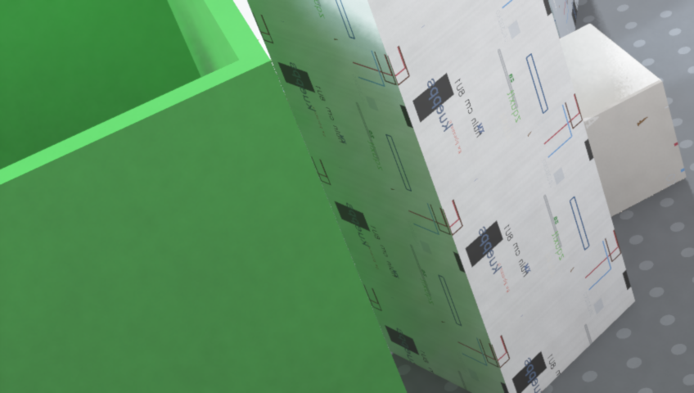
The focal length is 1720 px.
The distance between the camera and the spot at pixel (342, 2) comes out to 54.8 centimetres.
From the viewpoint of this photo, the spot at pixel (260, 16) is 59.6 centimetres away.
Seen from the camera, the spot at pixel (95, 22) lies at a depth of 76.1 centimetres.
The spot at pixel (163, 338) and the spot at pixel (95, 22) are 29.7 centimetres apart.
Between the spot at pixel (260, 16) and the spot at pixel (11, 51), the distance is 19.8 centimetres.
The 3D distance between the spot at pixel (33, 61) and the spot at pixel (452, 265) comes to 24.9 centimetres.
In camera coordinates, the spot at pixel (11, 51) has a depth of 75.5 centimetres.
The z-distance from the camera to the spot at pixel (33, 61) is 76.1 centimetres.
